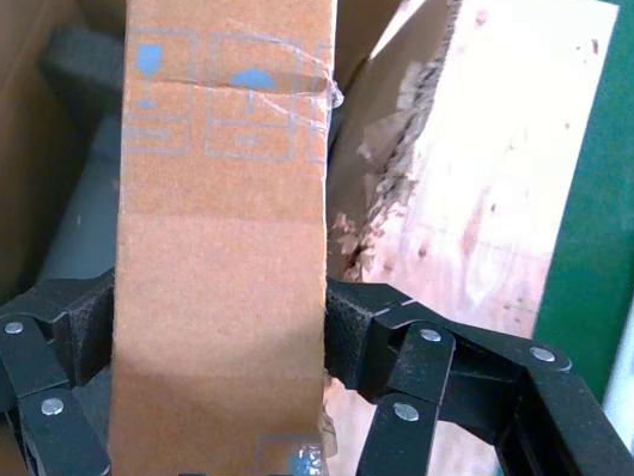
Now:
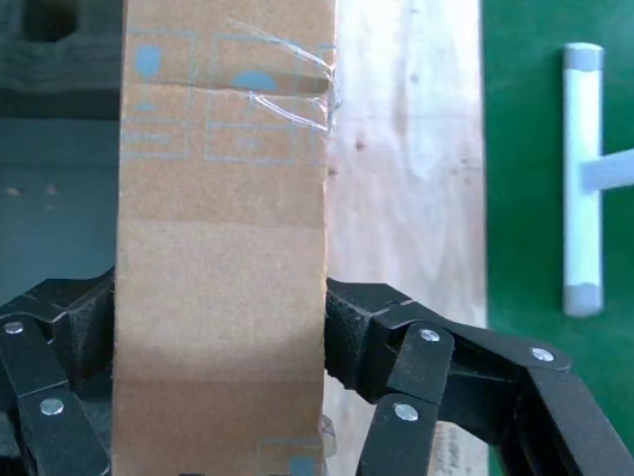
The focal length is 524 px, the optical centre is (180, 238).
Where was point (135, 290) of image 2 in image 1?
moved
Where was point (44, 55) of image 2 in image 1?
hidden
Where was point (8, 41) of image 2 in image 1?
hidden
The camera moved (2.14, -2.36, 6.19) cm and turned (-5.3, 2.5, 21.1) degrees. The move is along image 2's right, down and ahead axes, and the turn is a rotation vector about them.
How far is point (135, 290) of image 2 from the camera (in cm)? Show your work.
Same point in image 1: it moved, so can't triangulate
Estimated depth ≈ 12.2 cm
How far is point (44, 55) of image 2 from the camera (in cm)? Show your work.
Same point in image 1: hidden, so can't triangulate
Estimated depth ≈ 30.4 cm
